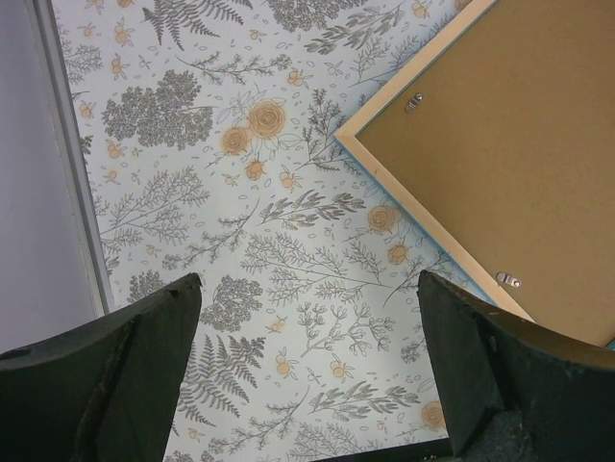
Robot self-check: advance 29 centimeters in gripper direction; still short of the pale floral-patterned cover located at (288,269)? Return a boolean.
False
